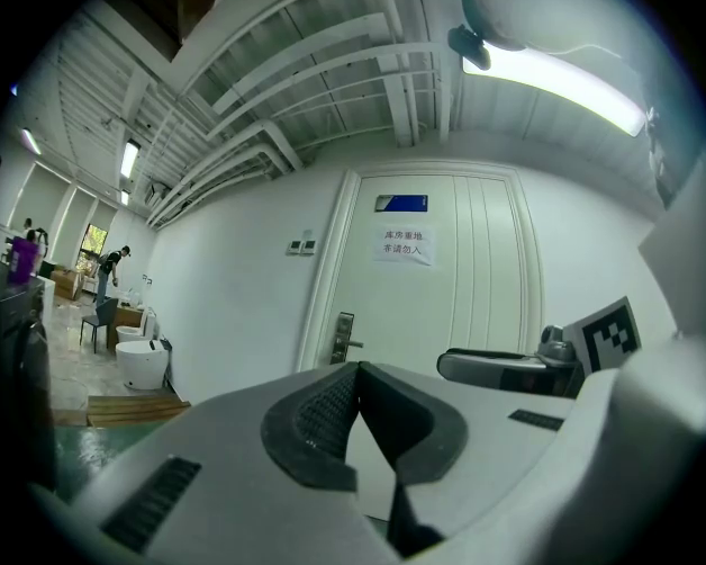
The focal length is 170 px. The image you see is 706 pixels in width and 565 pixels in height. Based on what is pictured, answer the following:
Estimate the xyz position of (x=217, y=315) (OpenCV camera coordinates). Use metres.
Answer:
(-1.092, 0.270, 1.144)

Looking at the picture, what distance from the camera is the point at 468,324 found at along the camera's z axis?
610 mm

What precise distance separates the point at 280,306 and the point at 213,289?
0.879 meters

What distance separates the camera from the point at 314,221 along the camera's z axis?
3.395ft

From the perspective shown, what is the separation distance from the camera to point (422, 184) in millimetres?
853

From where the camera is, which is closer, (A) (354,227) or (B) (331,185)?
(A) (354,227)

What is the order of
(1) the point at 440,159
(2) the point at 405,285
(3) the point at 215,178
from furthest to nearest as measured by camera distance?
(3) the point at 215,178 > (1) the point at 440,159 > (2) the point at 405,285

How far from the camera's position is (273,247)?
1.102 metres

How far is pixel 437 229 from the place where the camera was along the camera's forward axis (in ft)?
2.492

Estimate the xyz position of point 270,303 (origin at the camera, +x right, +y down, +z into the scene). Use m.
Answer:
(-0.508, 0.129, 0.978)

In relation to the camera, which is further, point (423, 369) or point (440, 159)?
point (440, 159)

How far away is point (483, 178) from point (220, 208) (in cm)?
255.8

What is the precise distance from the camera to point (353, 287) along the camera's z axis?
2.716ft

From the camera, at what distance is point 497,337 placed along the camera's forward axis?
551mm

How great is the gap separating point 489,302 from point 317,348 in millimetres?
812

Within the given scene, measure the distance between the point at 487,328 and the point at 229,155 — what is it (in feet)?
7.474

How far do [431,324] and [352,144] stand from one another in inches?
56.48

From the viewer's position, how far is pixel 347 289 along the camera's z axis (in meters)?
0.835

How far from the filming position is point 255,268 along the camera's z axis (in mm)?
1111

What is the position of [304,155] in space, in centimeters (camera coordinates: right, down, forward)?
(-42.6, -110.3, 124.1)

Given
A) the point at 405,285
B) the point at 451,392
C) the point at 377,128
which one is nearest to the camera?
the point at 451,392

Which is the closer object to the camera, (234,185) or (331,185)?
(331,185)

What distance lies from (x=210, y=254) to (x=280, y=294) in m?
1.184
